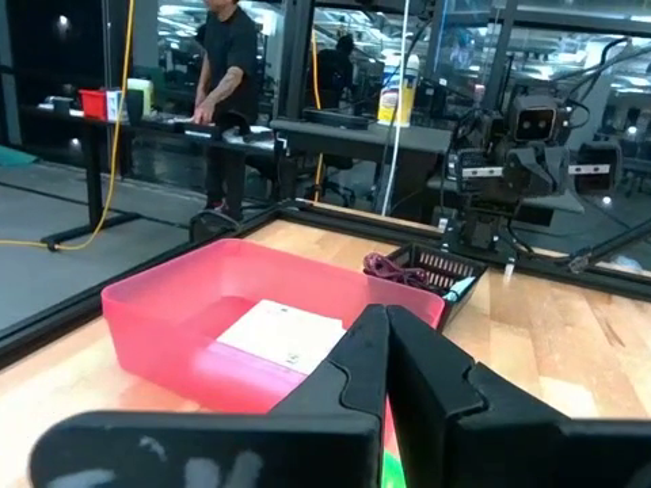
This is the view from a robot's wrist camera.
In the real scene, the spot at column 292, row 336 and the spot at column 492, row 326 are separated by 27.2 centimetres, point to point.
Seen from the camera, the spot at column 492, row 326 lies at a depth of 52.5 centimetres.
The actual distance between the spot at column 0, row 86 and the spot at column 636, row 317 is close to 503.7 centimetres.
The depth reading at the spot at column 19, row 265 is 241.2 centimetres.
